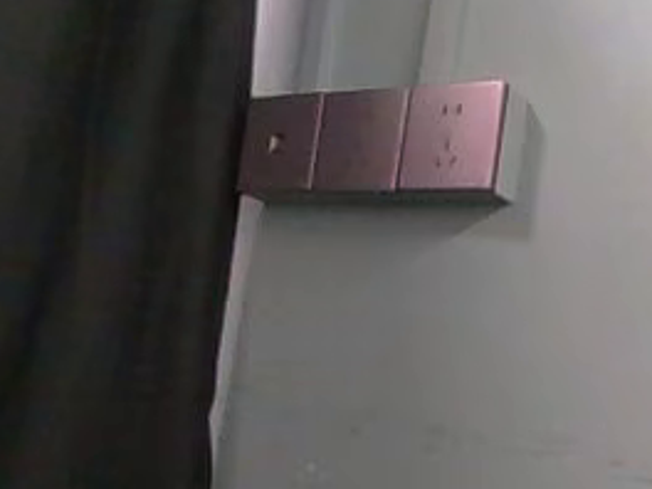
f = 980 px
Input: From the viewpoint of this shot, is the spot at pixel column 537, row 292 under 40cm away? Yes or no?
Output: No
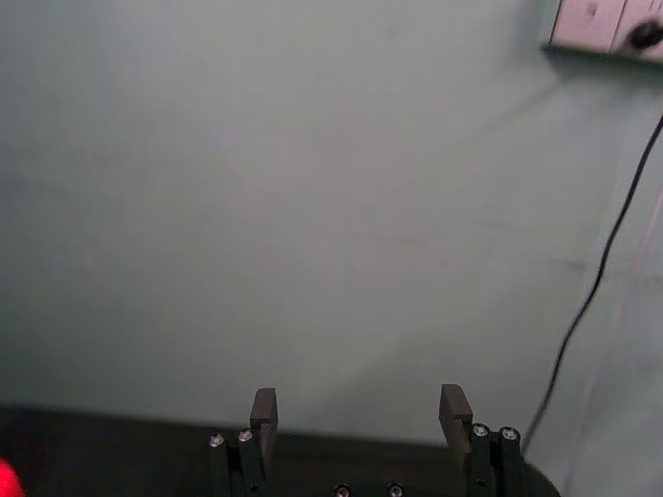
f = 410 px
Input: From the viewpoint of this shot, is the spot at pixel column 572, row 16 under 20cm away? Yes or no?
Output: No
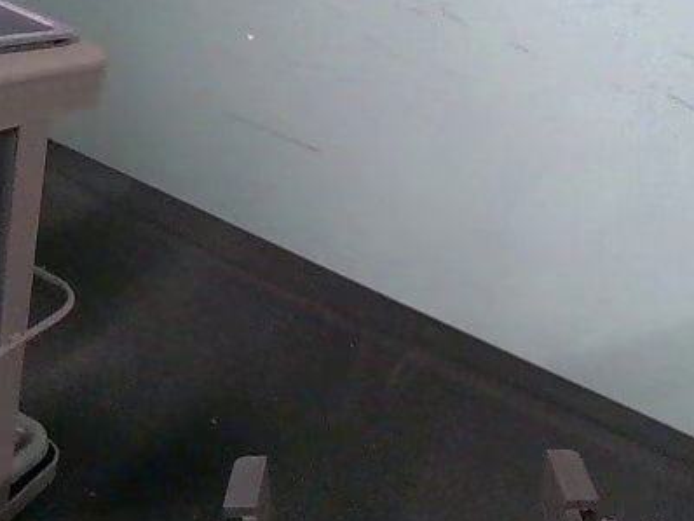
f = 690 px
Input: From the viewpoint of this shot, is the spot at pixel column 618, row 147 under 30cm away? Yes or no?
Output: No
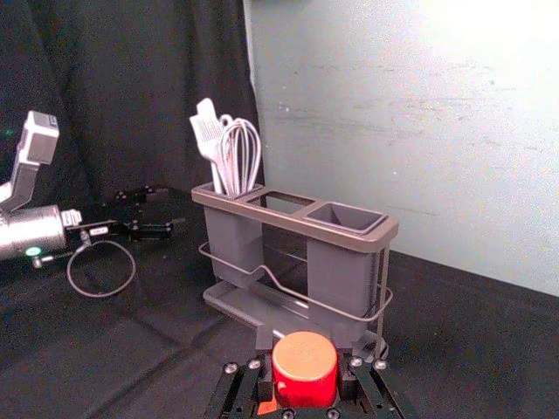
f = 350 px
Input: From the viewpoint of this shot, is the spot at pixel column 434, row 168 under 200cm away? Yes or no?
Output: Yes
